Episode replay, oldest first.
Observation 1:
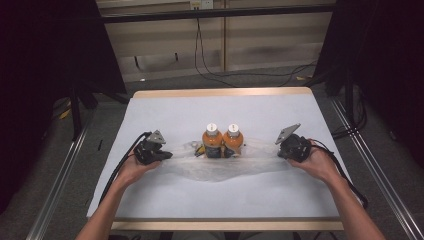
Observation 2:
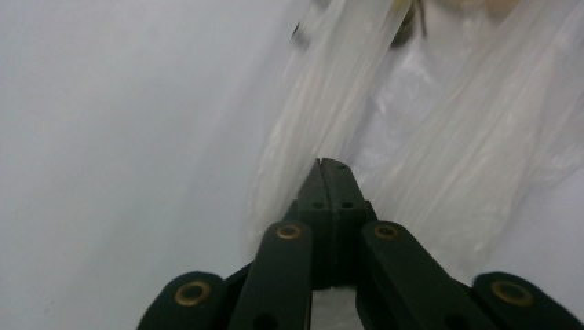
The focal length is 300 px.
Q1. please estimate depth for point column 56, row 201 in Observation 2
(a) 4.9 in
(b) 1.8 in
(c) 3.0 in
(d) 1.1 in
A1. (a) 4.9 in

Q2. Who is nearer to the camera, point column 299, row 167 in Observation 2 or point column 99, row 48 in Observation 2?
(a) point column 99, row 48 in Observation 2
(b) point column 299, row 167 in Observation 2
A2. (b) point column 299, row 167 in Observation 2

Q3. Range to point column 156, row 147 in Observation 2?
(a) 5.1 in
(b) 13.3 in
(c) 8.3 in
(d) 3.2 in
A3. (a) 5.1 in

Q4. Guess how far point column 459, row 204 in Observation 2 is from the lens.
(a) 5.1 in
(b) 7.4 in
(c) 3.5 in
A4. (a) 5.1 in

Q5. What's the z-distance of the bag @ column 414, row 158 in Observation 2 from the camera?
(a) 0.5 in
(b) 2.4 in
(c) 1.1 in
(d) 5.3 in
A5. (d) 5.3 in

